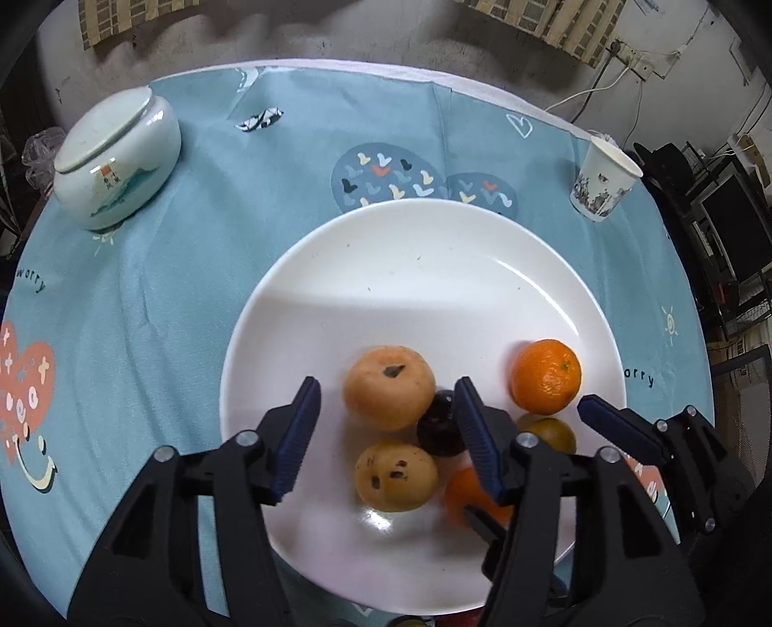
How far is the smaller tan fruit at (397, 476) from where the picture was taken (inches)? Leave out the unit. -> 4.4
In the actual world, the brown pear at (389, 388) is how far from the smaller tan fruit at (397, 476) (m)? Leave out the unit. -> 0.040
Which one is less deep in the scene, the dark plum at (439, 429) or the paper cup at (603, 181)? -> dark plum
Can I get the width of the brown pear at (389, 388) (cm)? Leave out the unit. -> 4.1
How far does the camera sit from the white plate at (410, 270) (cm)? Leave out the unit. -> 19.1
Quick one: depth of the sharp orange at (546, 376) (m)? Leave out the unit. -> 0.144
